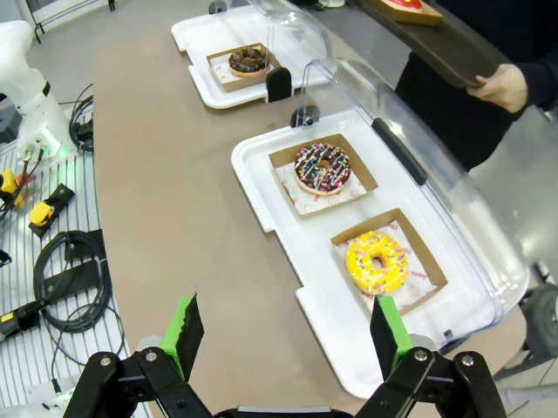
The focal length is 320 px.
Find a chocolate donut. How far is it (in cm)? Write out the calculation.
Location: (323, 165)
Edges: (295, 168), (350, 168)
Span in pixels = 350 − 295 = 55 px
Physical span ≈ 9.1 cm
Depth = focal length × physical span ÷ span in pixels = 320 × 9.1 ÷ 55 = 52.9 cm
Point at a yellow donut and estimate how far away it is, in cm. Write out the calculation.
Location: (369, 247)
Edges: (362, 234), (391, 291)
Span in pixels = √((391 − 362)² + (291 − 234)²) = 64 px
Physical span ≈ 9.2 cm
Depth = focal length × physical span ÷ span in pixels = 320 × 9.2 ÷ 64 = 46.0 cm
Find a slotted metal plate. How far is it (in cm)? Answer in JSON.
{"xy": [26, 354], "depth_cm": 48.4}
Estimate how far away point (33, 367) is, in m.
0.47
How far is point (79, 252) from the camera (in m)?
0.60
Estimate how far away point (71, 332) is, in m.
0.52
